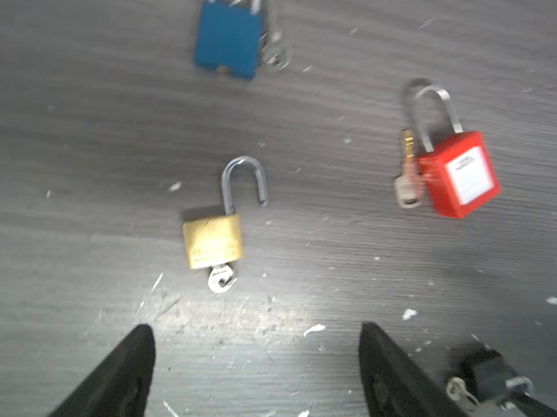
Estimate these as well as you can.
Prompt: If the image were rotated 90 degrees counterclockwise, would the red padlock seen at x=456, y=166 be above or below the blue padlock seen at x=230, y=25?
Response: Above

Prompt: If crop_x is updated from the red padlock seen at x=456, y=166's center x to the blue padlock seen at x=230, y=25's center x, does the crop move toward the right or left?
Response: Left

